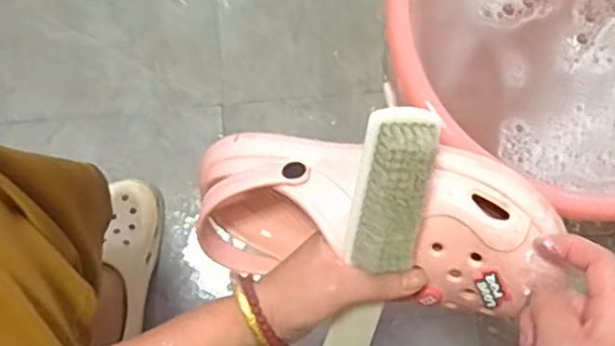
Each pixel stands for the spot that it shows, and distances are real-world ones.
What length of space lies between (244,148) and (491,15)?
0.280 metres

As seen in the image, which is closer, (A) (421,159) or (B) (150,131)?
(A) (421,159)

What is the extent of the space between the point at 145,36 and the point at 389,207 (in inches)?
25.21

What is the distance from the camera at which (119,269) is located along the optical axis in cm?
76.4

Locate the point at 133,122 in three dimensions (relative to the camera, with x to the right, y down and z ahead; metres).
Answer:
(-0.233, -0.068, 0.869)

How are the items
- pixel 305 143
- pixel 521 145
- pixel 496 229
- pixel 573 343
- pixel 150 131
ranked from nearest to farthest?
pixel 573 343, pixel 496 229, pixel 305 143, pixel 521 145, pixel 150 131

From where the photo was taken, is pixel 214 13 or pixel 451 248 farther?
pixel 214 13

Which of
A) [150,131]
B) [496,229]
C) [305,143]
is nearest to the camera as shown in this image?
[496,229]

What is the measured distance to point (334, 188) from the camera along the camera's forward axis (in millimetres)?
422

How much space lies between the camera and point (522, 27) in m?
0.593

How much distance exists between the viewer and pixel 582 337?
1.048 ft

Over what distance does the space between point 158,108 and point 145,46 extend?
0.318 ft

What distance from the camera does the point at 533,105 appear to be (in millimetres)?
587

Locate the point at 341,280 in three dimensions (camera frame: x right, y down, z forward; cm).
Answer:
(2.0, 6.3, 38.4)

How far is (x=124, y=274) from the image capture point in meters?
0.767

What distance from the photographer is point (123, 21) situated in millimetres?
923

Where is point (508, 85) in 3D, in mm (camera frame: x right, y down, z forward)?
(182, -79, 587)

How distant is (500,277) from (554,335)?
0.239ft

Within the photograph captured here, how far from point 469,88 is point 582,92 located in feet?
0.344

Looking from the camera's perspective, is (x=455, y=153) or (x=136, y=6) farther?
(x=136, y=6)

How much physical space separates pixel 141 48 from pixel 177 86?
8.0 cm

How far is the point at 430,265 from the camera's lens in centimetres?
40.9

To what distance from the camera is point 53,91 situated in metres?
0.880
